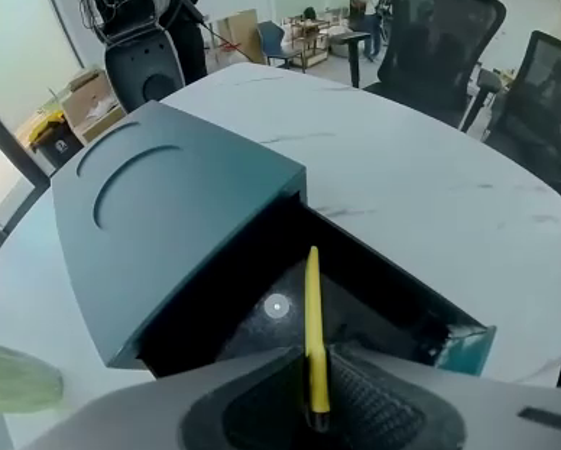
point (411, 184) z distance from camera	7.9 in
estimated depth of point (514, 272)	5.0 in
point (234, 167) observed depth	5.5 in
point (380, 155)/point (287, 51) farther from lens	point (287, 51)
